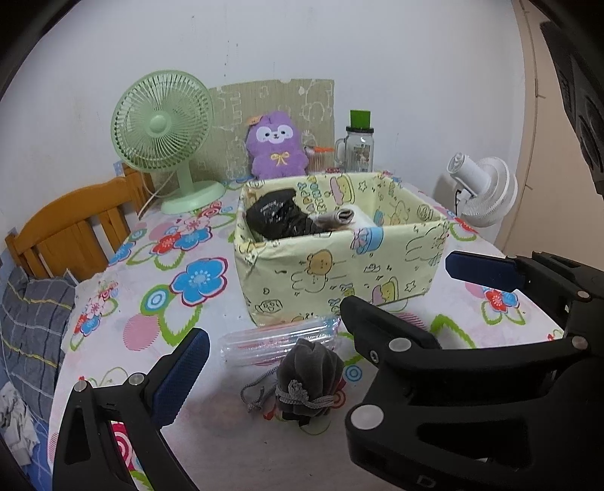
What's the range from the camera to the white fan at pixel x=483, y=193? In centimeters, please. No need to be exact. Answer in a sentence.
In camera coordinates, the white fan at pixel x=483, y=193 has a depth of 61cm.

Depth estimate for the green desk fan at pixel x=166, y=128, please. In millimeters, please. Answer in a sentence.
The green desk fan at pixel x=166, y=128 is at a depth of 319mm.

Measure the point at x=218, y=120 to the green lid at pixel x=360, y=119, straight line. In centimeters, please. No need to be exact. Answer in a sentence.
Between the point at x=218, y=120 and the green lid at pixel x=360, y=119, the distance is 38cm.

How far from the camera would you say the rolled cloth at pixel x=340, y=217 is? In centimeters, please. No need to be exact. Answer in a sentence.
From the viewpoint of this photo, the rolled cloth at pixel x=340, y=217 is 23cm away.

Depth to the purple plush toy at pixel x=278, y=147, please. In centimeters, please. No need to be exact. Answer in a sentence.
Seen from the camera, the purple plush toy at pixel x=278, y=147 lies at a depth of 50cm.

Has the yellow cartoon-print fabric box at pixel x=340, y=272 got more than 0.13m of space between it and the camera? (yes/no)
yes

